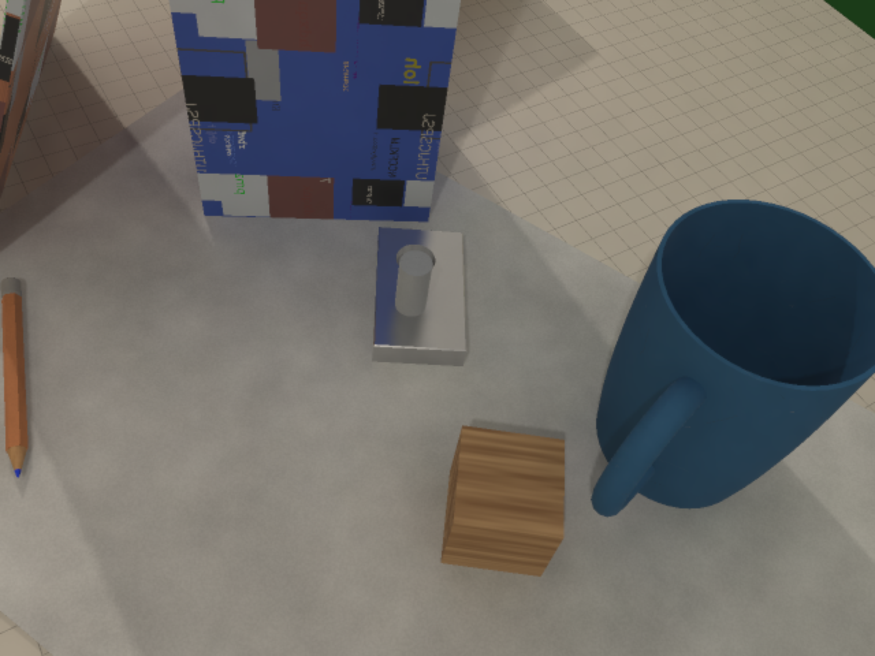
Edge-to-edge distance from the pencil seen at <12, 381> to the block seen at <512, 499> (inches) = 5.6
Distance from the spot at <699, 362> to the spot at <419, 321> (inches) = 4.8
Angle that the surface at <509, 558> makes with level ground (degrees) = 90
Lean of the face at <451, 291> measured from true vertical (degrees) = 90
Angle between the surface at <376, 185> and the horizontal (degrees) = 90
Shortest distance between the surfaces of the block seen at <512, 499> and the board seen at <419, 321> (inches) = 1.8
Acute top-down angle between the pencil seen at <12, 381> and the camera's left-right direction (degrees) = 73
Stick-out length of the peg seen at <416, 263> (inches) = 1.0
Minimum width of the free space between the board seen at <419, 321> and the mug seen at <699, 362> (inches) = 2.1
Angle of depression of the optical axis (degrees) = 54
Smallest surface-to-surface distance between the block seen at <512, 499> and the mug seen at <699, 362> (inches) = 0.3
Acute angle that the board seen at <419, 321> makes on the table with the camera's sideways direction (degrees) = 90
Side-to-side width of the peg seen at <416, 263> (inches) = 0.5
